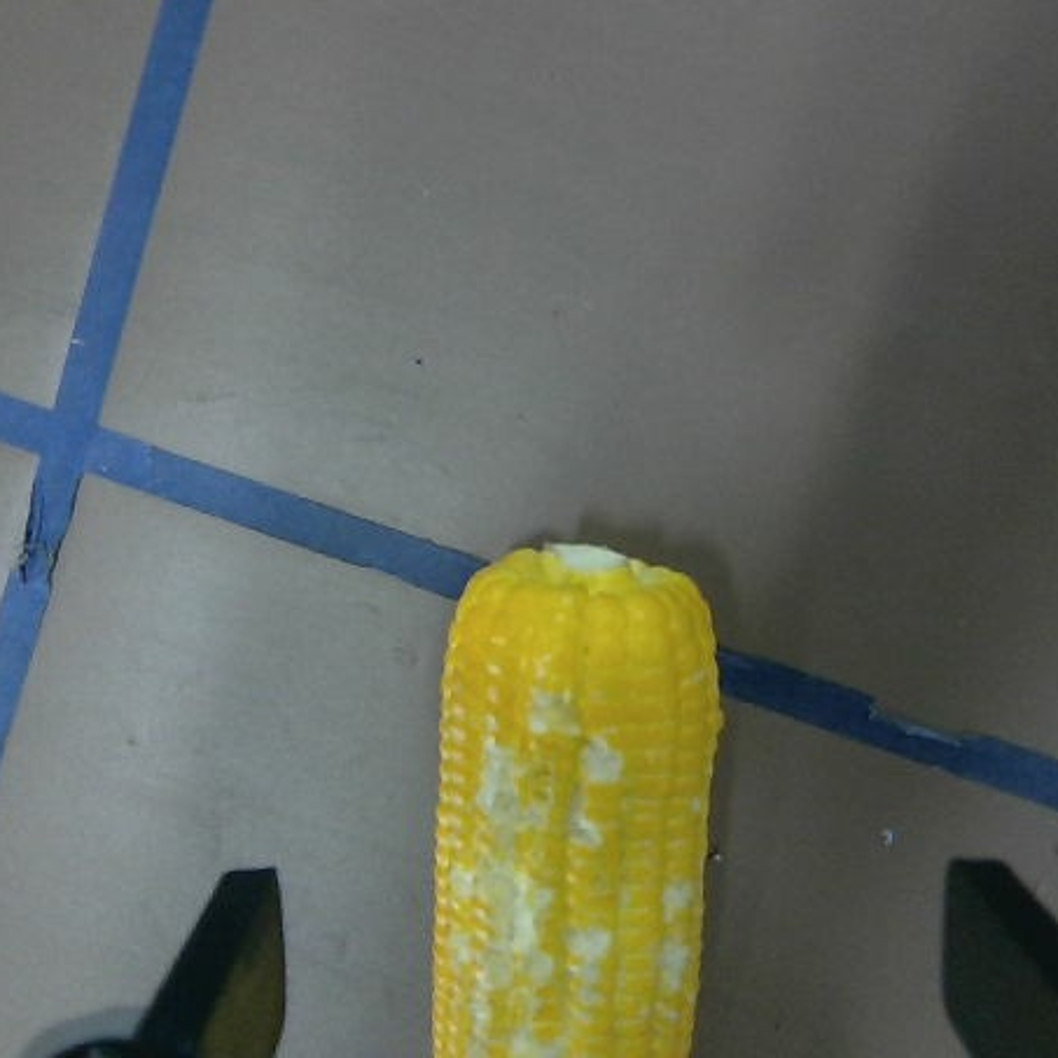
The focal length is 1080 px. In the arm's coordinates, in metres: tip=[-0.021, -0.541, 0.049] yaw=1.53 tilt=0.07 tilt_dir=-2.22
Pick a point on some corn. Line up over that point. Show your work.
Corn: at (575, 799)
Going straight down, the gripper lands at: (602, 836)
Offset right in the image ≈ -0.004 m
Offset up in the image ≈ 0.006 m
Image right, in the arm's axes = (cos(yaw), sin(yaw)) = (cos(1.53), sin(1.53)) = (0.041, 0.999)
Image up, in the arm's axes = (-sin(yaw), cos(yaw)) = (-0.999, 0.041)
Move = offset right × image right + offset up × image up = -0.004 × (0.041, 0.999) + 0.006 × (-0.999, 0.041) = (-0.006, -0.004) m
Target = tip + move = (-0.021, -0.541) + (-0.006, -0.004) = (-0.027, -0.545) m
Length of the move = √((-0.006)² + (-0.004)²) = 0.007 m
Lined up before moving (within 0.02 m)? 0.007 < 0.02, so yes
